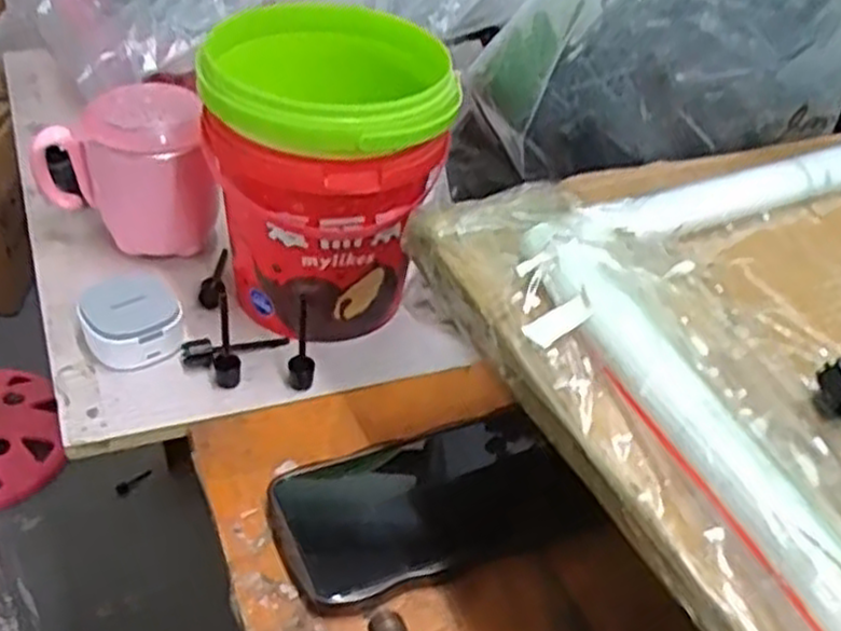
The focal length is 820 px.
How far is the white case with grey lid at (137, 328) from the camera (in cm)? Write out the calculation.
Opposite edges: (78, 322), (183, 322)
Actual size ~ 6.1 cm
Size in the image = 183 - 78 = 105 px
Distance = focal length * actual size / size in the image = 820 * 6.1 / 105 = 47.6 cm
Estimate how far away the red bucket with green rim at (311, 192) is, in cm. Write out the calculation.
Opposite edges: (328, 4), (328, 342)
Actual size ~ 19.6 cm
Size in the image = 342 - 4 = 338 px
Distance = focal length * actual size / size in the image = 820 * 19.6 / 338 = 47.6 cm
